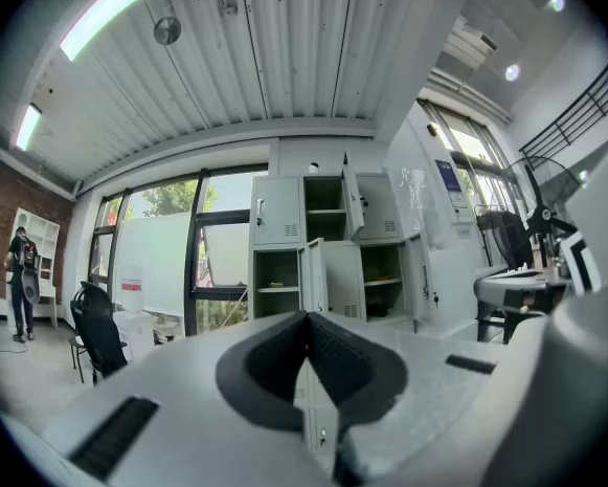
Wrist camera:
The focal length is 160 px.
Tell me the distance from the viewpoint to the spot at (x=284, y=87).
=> Its depth is about 1.12 m.
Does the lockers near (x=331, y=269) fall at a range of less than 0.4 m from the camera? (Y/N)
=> N
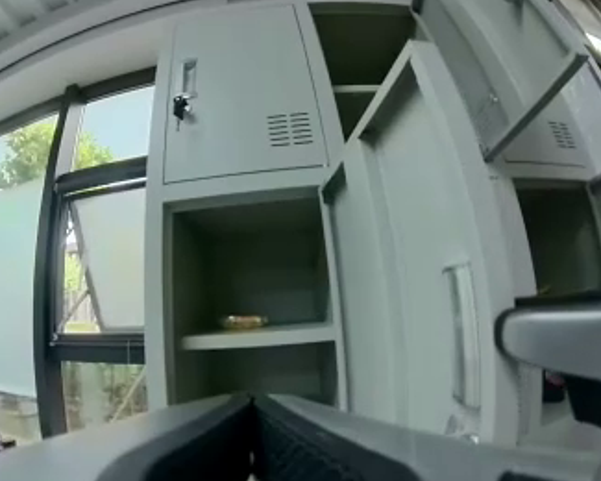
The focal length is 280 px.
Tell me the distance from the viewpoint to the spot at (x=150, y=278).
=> Its depth is about 0.36 m.
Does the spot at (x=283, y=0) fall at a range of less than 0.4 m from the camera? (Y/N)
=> N
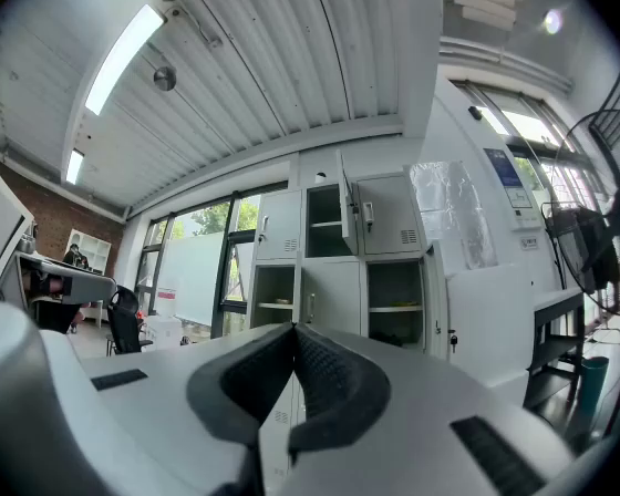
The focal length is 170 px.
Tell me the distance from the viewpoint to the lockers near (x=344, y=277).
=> Its depth is about 0.75 m.
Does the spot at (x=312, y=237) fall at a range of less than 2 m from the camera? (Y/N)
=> Y
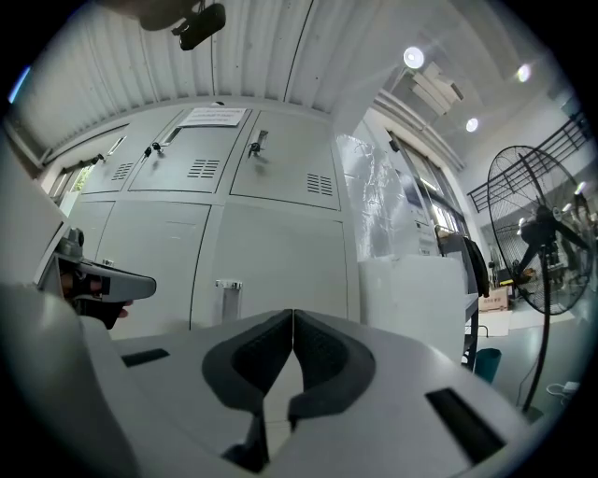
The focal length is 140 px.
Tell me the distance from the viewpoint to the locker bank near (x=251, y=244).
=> Its depth is about 0.26 m.
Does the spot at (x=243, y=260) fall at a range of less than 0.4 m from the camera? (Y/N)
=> Y
